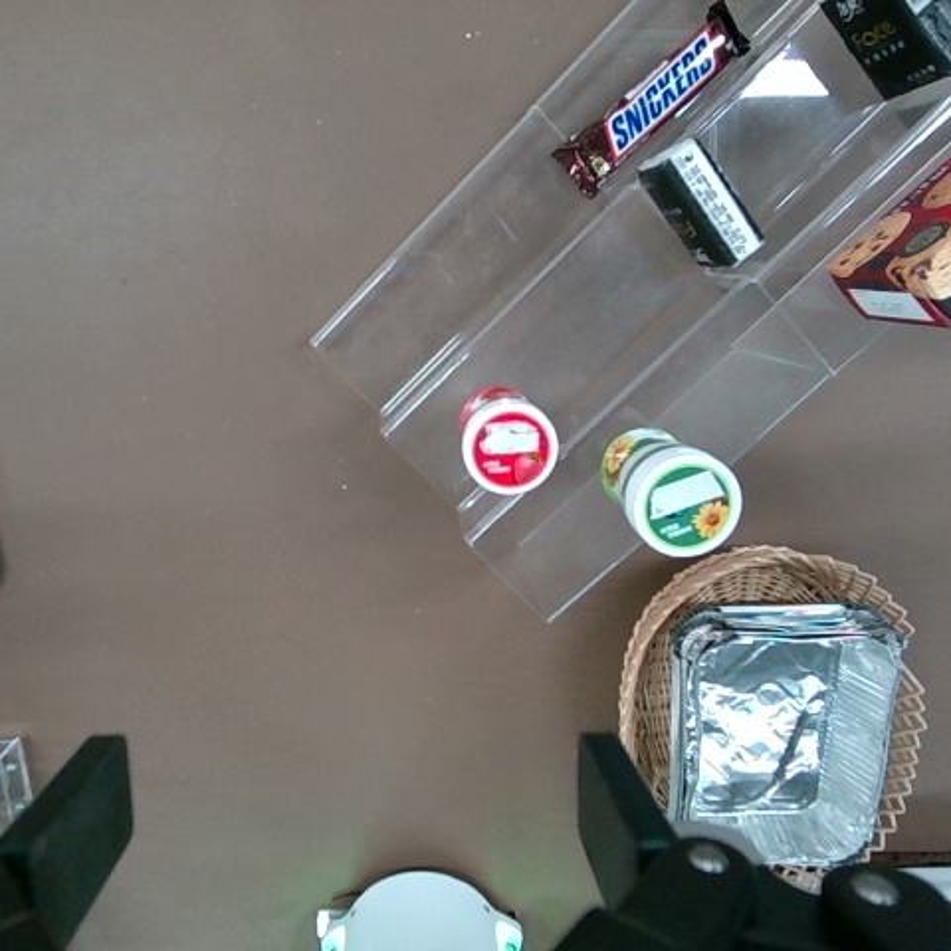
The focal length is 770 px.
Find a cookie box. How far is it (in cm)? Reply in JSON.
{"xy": [948, 252], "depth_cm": 35.2}
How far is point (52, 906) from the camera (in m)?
0.108
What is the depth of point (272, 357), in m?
0.600
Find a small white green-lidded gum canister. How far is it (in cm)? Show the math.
Position in the image: (680, 496)
Endpoints: (644, 542), (691, 448)
Span in the image = sqrt((691 - 644)^2 + (542 - 448)^2) = 105 px
True span ≈ 5.3 cm
Depth = focal length * true span / span in the image = 770 * 5.3 / 105 = 38.9 cm
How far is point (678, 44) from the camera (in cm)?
53.9
